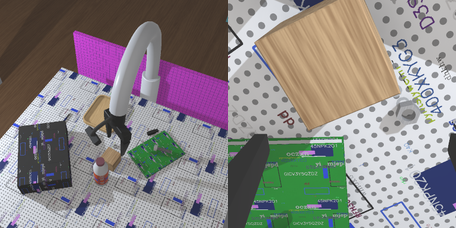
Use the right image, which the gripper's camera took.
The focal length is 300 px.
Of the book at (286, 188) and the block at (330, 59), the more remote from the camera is the book.
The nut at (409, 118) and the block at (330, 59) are 10.0cm apart.
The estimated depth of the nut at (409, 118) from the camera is 22.8cm.
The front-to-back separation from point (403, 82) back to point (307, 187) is 3.9cm.
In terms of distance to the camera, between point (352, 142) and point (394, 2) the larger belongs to point (352, 142).
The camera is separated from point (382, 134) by 24.2cm.
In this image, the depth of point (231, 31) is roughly 21.0cm.
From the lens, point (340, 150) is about 23.9cm away.
